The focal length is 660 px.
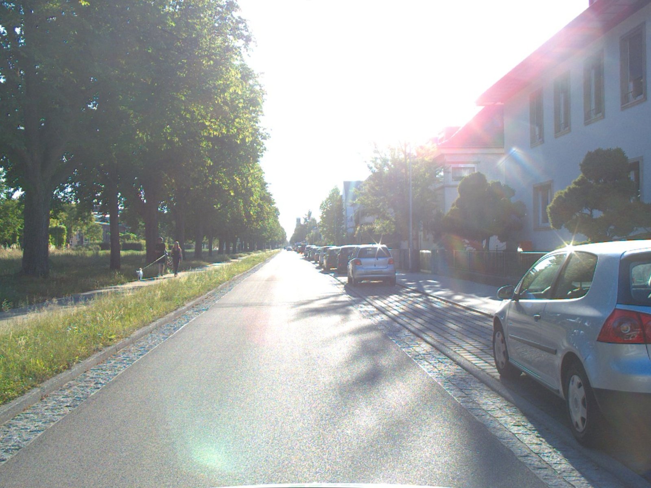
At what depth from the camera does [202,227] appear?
203 feet

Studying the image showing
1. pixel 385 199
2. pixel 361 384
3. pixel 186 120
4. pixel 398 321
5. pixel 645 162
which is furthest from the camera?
pixel 385 199

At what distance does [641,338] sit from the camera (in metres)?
4.56

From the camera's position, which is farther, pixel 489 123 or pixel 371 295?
pixel 489 123

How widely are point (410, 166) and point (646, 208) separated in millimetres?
25938

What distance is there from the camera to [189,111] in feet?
93.5

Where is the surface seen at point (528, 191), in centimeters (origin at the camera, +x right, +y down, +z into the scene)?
(824, -204, 2692)

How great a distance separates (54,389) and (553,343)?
200 inches

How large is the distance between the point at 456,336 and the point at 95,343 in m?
5.67

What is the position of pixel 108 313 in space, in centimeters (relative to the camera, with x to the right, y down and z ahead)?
(-377, 116, 1134)

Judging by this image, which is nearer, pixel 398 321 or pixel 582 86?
pixel 398 321

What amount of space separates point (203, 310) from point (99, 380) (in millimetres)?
9266

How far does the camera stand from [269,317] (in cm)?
1408

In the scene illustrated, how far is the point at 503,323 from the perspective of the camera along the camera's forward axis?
7.71m

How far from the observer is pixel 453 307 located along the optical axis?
16044 millimetres

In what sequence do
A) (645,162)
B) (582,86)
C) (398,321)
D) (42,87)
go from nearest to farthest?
(398,321)
(645,162)
(42,87)
(582,86)

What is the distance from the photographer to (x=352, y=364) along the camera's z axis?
842 centimetres

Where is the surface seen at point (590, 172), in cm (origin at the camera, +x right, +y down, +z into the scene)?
(648, -167, 1629)

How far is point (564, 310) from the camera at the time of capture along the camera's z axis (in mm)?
5582

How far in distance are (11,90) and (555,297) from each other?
64.1ft

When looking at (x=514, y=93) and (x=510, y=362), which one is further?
(x=514, y=93)

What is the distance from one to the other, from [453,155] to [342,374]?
3495 cm

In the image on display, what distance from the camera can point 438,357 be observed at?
29.8 ft
